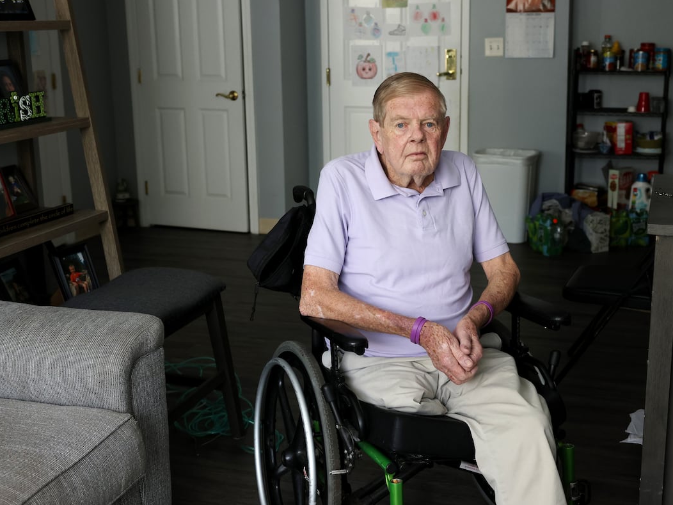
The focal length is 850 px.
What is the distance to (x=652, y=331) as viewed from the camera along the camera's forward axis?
213 centimetres

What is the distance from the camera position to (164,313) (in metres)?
2.54

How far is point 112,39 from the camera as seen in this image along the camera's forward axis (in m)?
6.02

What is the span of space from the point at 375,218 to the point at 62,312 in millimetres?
846

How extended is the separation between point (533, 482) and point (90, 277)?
193cm

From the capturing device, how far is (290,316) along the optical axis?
4117 millimetres

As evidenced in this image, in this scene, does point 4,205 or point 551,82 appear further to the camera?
point 551,82

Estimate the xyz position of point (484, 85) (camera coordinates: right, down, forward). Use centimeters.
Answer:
(100, -112, 565)

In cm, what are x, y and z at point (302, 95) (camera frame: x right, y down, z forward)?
(-24, -110, 595)

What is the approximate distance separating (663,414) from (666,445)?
100 millimetres

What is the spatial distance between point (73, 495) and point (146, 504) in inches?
16.2

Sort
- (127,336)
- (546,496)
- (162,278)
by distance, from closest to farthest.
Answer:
(546,496) → (127,336) → (162,278)

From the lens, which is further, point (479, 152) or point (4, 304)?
point (479, 152)

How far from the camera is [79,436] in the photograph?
76.2 inches

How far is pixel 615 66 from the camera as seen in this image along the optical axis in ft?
17.7

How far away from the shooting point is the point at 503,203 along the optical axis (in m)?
5.42

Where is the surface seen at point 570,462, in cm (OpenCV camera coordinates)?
(54, 49, 196)

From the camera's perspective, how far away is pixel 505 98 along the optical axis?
5626mm

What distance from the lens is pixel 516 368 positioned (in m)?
2.09

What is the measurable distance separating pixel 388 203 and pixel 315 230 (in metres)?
0.20

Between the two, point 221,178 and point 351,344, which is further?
point 221,178

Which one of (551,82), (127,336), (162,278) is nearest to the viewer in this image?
(127,336)

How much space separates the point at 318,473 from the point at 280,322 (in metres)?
1.89
